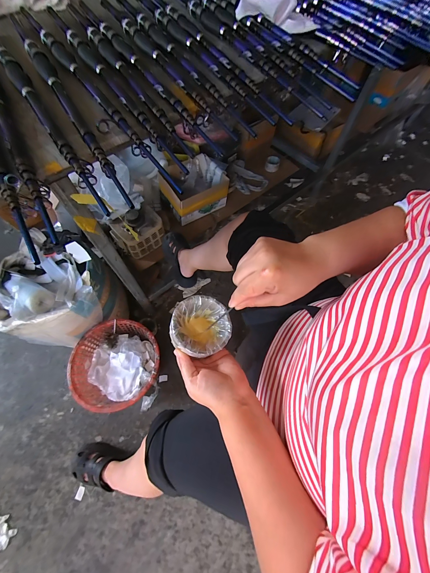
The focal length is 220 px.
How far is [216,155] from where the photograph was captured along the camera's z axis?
1.187m

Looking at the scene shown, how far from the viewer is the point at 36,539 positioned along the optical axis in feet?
2.374

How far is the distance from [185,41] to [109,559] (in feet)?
4.763

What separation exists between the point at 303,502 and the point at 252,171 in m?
1.404

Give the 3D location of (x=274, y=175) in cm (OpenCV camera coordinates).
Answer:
(34.1, -64.2, 129.7)

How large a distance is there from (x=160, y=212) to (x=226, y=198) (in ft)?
1.090

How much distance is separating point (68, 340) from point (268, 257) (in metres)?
0.775

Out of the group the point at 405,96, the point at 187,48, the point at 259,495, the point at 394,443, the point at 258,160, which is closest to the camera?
the point at 394,443

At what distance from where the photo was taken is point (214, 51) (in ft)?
1.557

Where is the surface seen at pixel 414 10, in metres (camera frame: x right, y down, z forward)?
(0.565, -0.781, 0.636)

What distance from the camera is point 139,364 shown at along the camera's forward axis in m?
0.787

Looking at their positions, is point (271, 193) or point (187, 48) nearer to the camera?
point (187, 48)

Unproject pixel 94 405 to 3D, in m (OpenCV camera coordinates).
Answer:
(-0.369, 0.362, 0.686)

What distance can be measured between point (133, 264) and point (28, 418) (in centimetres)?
72.6

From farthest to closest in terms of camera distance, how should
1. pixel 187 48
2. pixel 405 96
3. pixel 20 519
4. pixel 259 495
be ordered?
pixel 405 96 → pixel 20 519 → pixel 187 48 → pixel 259 495

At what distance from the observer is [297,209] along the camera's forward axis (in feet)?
4.436

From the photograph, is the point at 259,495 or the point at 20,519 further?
the point at 20,519

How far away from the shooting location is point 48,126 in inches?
13.67

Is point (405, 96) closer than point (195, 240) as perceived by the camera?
No

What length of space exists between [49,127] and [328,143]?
1.507m

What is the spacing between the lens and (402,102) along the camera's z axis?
1.664 m

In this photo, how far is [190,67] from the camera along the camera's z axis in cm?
44.3

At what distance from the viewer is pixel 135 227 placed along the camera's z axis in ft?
3.106
